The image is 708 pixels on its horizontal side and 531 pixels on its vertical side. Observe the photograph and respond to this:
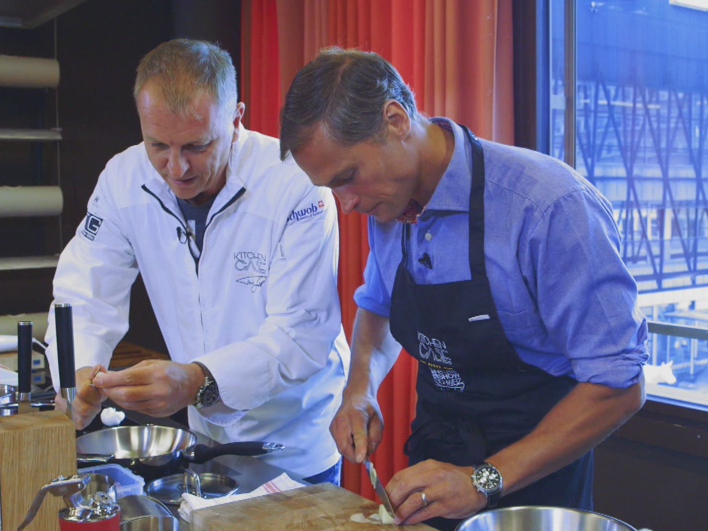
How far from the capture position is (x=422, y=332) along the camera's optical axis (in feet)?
5.18

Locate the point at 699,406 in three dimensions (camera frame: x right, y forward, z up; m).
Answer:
(1.08, 2.50, -0.44)

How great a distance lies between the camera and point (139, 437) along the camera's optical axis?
170cm

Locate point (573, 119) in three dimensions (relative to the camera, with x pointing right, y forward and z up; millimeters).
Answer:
(768, 2796, 511)

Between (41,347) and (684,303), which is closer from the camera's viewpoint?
(684,303)

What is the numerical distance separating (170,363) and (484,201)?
27.8 inches

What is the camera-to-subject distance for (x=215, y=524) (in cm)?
121

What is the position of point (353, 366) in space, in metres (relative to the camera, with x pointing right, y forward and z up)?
(0.00, 1.81, -0.23)

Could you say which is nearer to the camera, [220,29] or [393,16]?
[393,16]

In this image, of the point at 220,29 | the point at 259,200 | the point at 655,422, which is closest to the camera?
the point at 259,200

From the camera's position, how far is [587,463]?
62.9 inches

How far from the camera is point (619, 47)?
276 centimetres

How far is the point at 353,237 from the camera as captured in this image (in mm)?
3457

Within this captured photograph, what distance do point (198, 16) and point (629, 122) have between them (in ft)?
7.40

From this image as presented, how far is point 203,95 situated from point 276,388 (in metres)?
0.68

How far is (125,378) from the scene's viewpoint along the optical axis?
1545 mm

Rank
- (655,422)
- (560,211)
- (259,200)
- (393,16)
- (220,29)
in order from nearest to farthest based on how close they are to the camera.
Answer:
(560,211) < (259,200) < (655,422) < (393,16) < (220,29)

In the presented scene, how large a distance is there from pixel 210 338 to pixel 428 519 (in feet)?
2.69

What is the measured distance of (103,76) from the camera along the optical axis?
4.28 m

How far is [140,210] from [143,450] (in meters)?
0.68

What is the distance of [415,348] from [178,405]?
50 cm

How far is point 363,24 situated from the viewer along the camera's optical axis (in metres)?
3.34

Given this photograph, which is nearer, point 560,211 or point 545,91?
point 560,211
